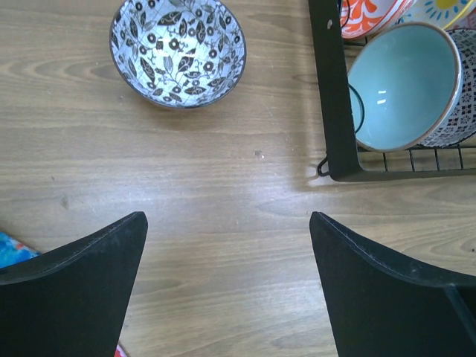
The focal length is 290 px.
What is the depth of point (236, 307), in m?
0.28
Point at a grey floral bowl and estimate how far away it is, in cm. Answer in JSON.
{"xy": [179, 50], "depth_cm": 29.8}
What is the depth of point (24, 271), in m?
0.08
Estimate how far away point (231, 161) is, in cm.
30.5
